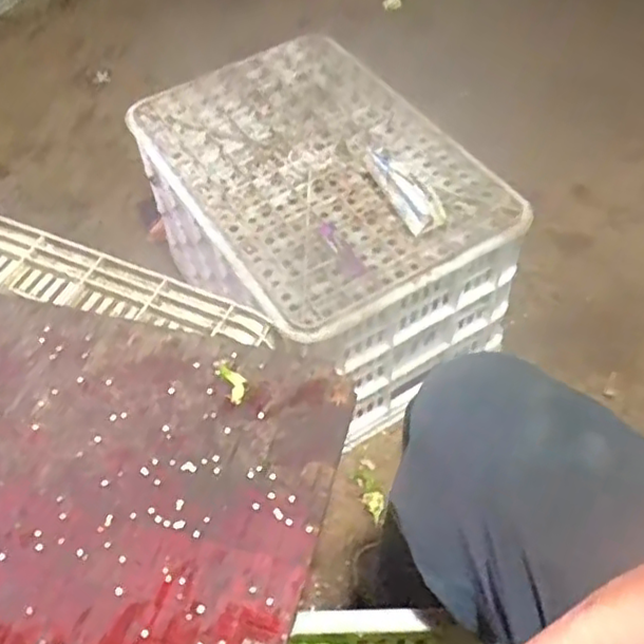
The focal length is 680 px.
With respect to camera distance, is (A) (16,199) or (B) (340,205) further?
(A) (16,199)

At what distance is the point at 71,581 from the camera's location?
20.00 inches

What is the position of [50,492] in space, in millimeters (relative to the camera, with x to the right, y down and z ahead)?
(-217, 136, 546)

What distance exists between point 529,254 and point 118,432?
2.394 ft

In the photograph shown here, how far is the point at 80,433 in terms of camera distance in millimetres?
575

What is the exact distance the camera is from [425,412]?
454 mm

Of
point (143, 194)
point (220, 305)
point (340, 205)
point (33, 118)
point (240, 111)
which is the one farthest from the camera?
point (33, 118)

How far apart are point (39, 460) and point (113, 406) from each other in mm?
72

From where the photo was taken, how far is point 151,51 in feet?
4.791

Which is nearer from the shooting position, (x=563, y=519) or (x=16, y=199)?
(x=563, y=519)

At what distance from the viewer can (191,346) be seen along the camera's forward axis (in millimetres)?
621

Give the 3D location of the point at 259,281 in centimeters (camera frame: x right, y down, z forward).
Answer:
(-6.9, -4.5, 75.3)

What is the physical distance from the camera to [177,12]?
1477mm

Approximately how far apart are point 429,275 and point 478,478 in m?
0.337

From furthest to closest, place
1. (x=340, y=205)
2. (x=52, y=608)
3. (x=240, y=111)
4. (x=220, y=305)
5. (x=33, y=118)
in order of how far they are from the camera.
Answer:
(x=33, y=118), (x=240, y=111), (x=340, y=205), (x=220, y=305), (x=52, y=608)

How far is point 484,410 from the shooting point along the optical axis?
0.446 m

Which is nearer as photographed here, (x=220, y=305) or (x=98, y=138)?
(x=220, y=305)

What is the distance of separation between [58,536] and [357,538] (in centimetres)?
41.4

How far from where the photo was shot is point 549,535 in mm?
423

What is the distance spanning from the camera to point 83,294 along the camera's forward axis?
69.0 cm

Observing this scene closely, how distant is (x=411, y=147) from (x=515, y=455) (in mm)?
528

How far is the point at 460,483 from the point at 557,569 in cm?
7.6

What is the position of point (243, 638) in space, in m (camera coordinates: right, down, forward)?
(-0.055, 0.221, 0.478)
